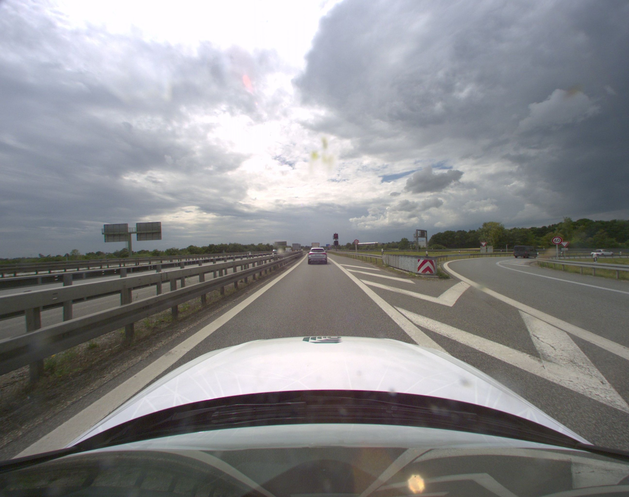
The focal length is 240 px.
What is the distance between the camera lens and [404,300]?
6.74 metres

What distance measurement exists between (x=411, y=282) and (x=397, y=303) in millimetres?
4344

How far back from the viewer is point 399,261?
15569mm

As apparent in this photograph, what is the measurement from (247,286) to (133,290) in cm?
580

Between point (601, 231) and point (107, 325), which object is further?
point (601, 231)

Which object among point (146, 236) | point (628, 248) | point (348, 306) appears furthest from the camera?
point (628, 248)

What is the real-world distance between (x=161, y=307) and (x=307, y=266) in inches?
622

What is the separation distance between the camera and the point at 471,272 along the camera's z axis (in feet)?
49.9

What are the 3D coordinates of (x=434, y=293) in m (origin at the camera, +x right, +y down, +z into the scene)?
(3.76, 1.48, 7.65)

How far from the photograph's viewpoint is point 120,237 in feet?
185

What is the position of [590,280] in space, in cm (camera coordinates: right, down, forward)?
(1376, 165, 1192)

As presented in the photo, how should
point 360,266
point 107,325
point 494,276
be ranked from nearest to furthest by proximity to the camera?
1. point 107,325
2. point 494,276
3. point 360,266

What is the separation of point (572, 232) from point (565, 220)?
13.0ft

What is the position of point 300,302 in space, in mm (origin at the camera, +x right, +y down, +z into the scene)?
(-541, 1559, 6771)

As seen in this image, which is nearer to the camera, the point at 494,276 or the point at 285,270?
the point at 494,276

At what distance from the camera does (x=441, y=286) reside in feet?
29.4

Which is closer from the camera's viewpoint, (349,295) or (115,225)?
(349,295)

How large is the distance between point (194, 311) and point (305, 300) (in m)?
2.94

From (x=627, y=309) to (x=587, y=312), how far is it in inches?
57.6

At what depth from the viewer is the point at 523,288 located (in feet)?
29.1

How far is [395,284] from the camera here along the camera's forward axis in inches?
379

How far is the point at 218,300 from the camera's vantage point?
7417 mm

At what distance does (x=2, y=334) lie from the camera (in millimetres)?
4700
